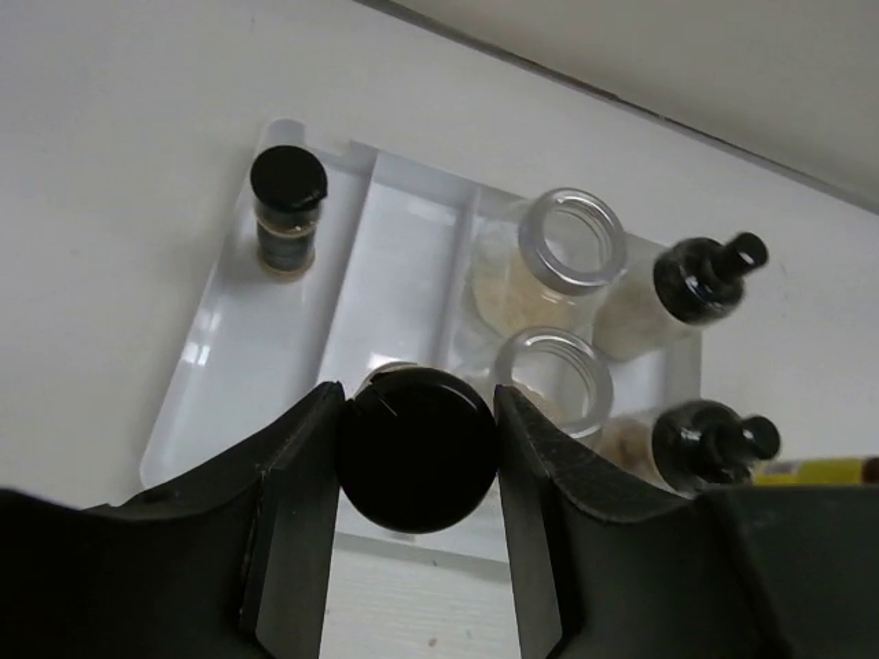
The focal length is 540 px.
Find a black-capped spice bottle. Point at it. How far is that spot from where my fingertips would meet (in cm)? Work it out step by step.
Where the fingertips would meet: at (422, 396), depth ≈ 14.9 cm
Black-capped spice bottle: at (289, 179), depth ≈ 28.8 cm
Forward = object depth - fingertip depth = 28.8 - 14.9 = 13.9 cm
Right of the fingertips ≈ -7.7 cm
Down from the fingertips ≈ -10.1 cm
Total distance = √(forward² + right² + down²) = √(13.9² + (-7.7)² + (-10.1)²) = 18.8 cm
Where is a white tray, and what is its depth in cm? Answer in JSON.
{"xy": [379, 295], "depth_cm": 39.5}
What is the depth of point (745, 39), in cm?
47.5
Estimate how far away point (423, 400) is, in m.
0.128
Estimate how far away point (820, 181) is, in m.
0.600
